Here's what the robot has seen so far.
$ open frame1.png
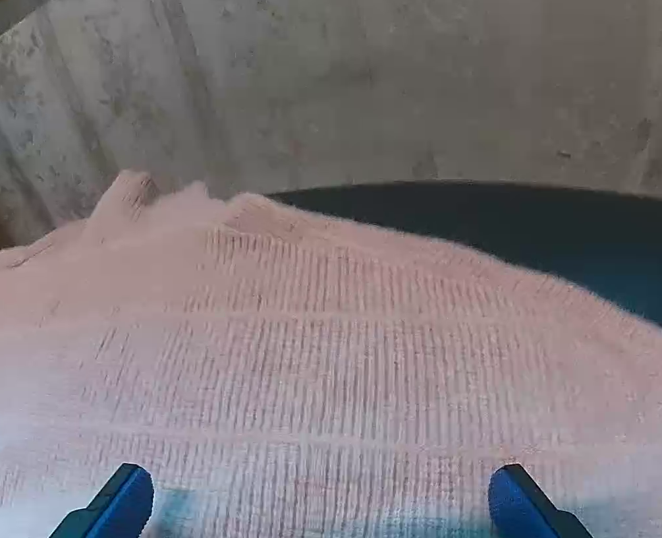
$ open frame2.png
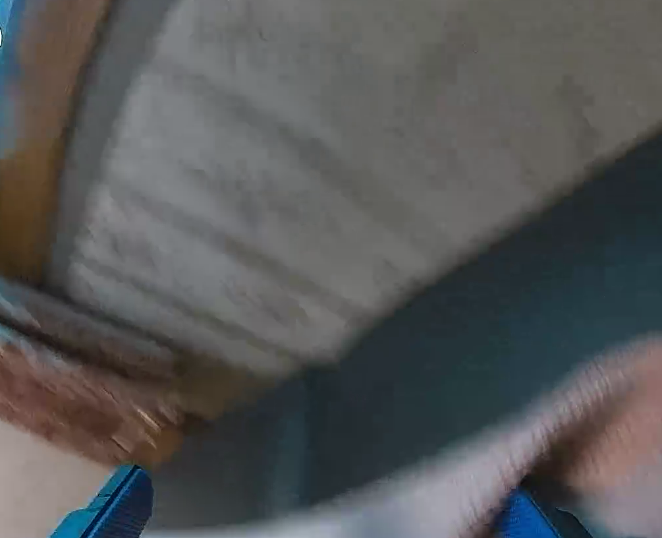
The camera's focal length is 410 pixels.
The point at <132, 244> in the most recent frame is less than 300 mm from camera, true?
No
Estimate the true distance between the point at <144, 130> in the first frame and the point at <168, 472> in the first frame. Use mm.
472 mm
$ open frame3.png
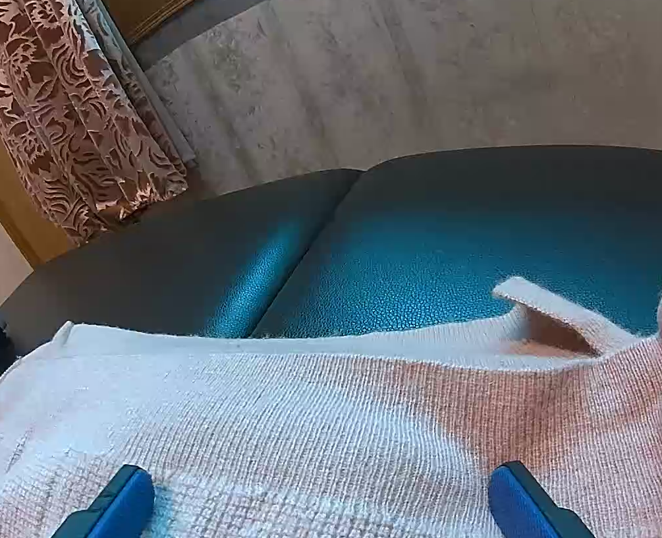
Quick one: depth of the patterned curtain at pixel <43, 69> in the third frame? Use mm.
497 mm
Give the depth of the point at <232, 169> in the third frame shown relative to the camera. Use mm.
700 mm
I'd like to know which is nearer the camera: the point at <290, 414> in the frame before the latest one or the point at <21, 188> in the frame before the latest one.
The point at <290, 414> in the frame before the latest one
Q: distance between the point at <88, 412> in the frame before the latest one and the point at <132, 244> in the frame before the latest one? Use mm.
291 mm
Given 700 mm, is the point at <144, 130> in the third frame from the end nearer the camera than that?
Yes
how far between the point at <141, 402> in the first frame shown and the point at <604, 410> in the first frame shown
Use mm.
198 mm
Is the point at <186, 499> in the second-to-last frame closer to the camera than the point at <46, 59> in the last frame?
Yes
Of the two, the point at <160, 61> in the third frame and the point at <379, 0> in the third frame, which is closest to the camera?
The point at <379, 0> in the third frame
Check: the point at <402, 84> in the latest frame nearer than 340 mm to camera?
No
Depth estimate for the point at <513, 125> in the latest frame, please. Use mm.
465 mm
